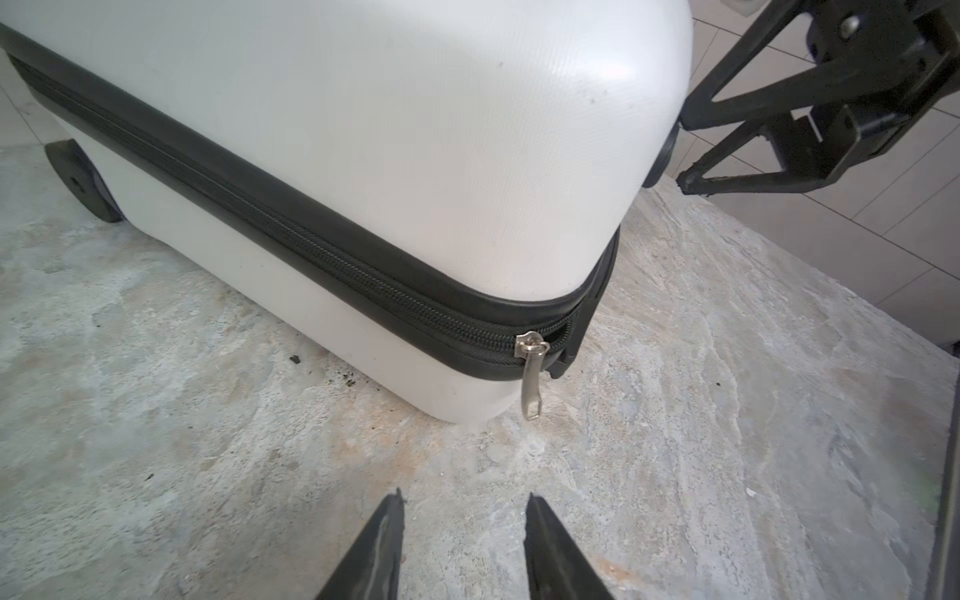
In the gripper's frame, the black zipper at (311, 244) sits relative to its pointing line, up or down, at 2.0 inches up.
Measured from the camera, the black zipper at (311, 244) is 5.4 inches away.
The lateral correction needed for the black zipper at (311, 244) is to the left.
